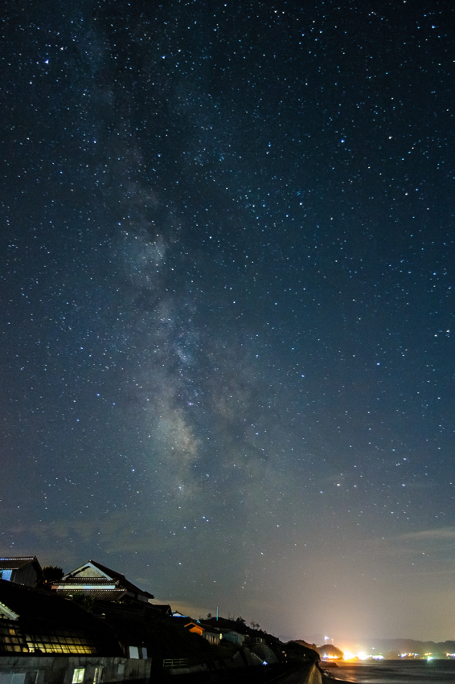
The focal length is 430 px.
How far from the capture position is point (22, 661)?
18420 millimetres

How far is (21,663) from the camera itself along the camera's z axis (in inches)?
723

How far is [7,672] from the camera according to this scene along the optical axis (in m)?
17.5

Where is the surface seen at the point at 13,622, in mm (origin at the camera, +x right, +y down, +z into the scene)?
(-10118, 13388, 20000)

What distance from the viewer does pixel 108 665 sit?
25.1 metres

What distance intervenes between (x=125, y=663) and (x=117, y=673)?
4.13 ft

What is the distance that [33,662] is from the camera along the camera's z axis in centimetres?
1900

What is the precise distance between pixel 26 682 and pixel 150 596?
162 ft

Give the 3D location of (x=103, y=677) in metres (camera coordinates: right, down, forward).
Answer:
(-7.21, 19.65, 24.33)

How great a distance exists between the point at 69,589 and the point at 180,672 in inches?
775

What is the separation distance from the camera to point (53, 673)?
19986mm

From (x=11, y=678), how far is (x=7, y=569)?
35152 mm

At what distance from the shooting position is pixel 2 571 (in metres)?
47.1

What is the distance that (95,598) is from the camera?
4981 cm

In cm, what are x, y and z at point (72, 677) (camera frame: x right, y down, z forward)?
(-791, 1733, 2144)

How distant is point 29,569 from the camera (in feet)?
163
